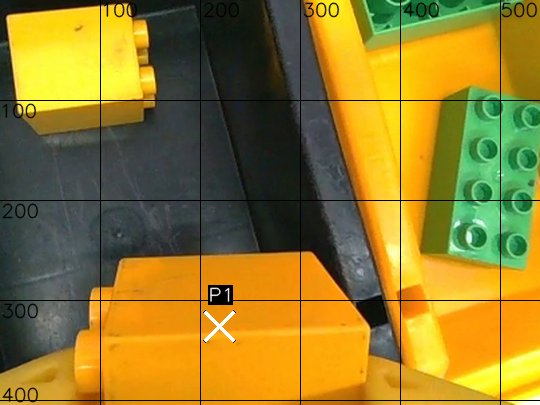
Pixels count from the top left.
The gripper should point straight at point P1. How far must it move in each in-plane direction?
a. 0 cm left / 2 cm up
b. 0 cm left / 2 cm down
a.
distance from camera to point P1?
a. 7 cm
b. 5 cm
a.
